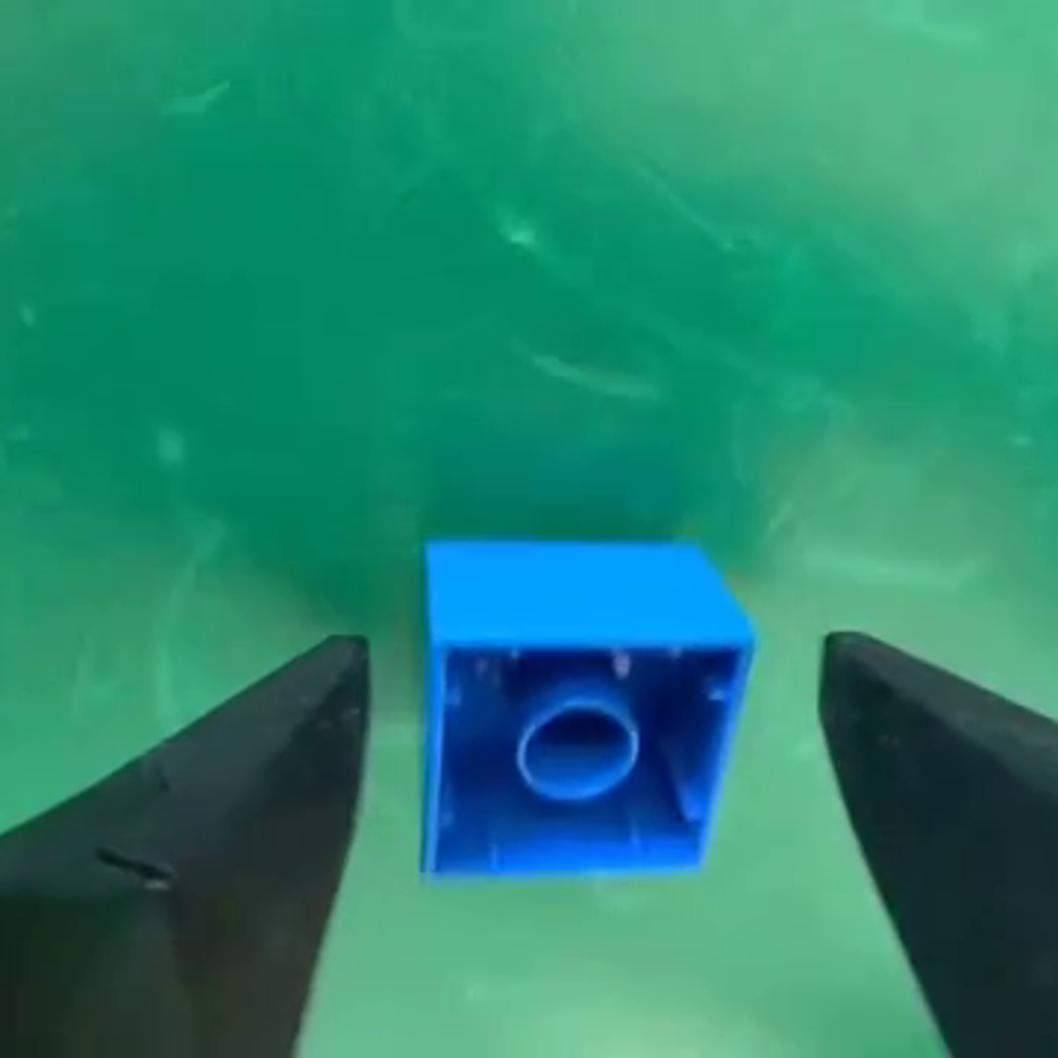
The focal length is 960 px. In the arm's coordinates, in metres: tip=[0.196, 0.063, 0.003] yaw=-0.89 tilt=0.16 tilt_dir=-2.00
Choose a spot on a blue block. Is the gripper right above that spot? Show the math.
Blue block: pixel (577, 709)
Spot straight below the gripper: (622, 687)
Offset right in the image ~ -0.006 m
Offset up in the image ~ 0.004 m
Image right, in the arm's axes = (cos(yaw), sin(yaw)) = (cos(-0.89), sin(-0.89)) = (0.629, -0.777)
Image up, in the arm's axes = (-sin(yaw), cos(yaw)) = (0.777, 0.629)
Move = offset right * image right + offset up * image up = -0.006 * (0.629, -0.777) + 0.004 * (0.777, 0.629) = (-0.001, 0.007) m
Target = tip + move = (0.196, 0.063) + (-0.001, 0.007) = (0.195, 0.070) m
Distance to move = sqrt((-0.001)**2 + 0.007**2) = 0.007 m
Lined up (within 0.02 m)? 0.007 < 0.02, so yes
